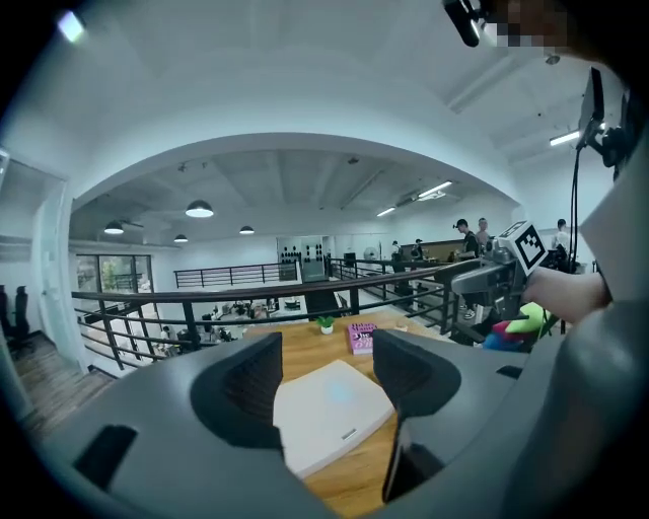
Estimate the camera's range to pixel (255, 152).
=> 108.0 inches.
Of the two, pixel (328, 116) and pixel (400, 173), which one is farther back?
=> Pixel (400, 173).
From pixel (191, 326), how far is pixel (204, 208)?
=> 86.1 inches.
Depth-wise, which is further back, pixel (333, 285) or pixel (320, 399)?
=> Pixel (333, 285).
